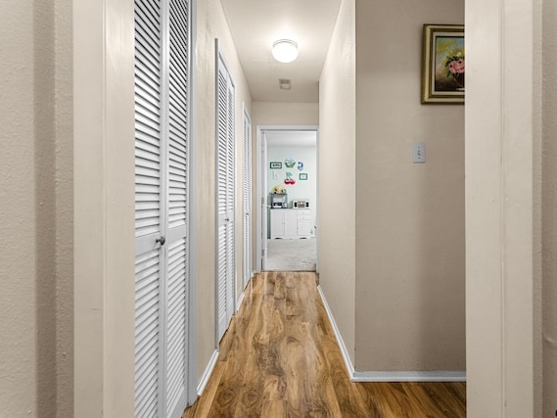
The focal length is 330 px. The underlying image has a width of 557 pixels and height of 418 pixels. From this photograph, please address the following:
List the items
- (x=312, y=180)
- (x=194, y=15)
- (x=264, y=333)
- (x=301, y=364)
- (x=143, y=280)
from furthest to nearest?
(x=312, y=180), (x=264, y=333), (x=301, y=364), (x=194, y=15), (x=143, y=280)

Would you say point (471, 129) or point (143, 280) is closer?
point (471, 129)

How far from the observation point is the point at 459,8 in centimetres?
197

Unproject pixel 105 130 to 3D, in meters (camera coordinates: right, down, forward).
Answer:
(-0.34, -0.15, 0.66)

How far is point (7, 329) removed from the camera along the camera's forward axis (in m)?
0.56

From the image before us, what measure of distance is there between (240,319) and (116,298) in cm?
247

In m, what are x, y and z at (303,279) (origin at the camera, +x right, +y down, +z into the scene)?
(0.36, 0.98, 4.60)

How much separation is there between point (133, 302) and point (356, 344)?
1554 mm

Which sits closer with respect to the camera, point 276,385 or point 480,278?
point 480,278

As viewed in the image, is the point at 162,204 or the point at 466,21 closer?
the point at 466,21

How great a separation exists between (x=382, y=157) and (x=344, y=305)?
1093 mm

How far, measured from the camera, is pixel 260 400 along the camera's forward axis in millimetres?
1782

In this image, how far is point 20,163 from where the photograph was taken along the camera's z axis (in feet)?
1.88

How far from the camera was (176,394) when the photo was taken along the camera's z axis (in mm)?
1576

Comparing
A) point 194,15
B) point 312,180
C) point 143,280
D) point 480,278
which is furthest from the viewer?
point 312,180

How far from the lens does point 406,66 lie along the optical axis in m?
1.97

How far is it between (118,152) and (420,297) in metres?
1.86

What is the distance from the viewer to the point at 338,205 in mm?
2673

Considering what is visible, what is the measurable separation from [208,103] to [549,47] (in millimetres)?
1797

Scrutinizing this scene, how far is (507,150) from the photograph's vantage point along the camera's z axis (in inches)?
26.2

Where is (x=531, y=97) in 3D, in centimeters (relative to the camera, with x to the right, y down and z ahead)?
(49, -21, 62)

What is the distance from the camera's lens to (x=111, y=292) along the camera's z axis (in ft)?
2.26

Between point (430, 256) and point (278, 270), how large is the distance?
340cm
